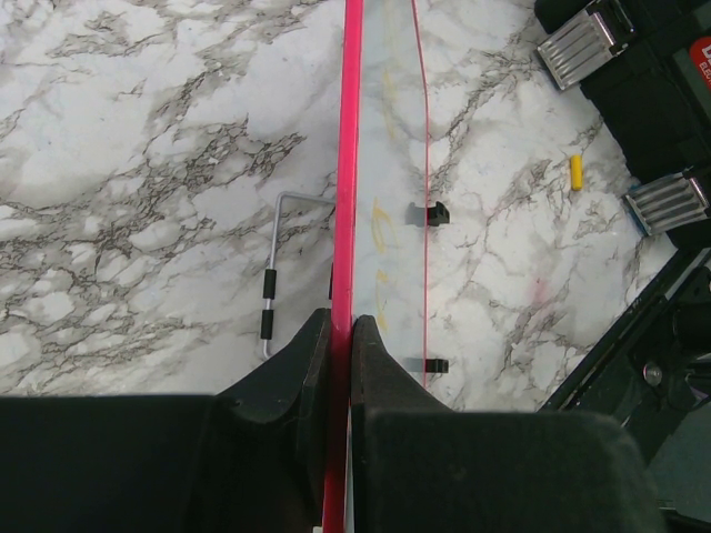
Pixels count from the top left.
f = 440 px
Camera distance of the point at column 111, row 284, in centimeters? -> 34.6 centimeters
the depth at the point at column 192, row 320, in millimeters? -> 363 millimeters
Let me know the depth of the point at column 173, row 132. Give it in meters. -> 0.380 meters
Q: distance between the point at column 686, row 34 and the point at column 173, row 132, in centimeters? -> 51.2 centimeters
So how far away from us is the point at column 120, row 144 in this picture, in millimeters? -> 363 millimeters
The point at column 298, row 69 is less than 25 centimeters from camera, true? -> no
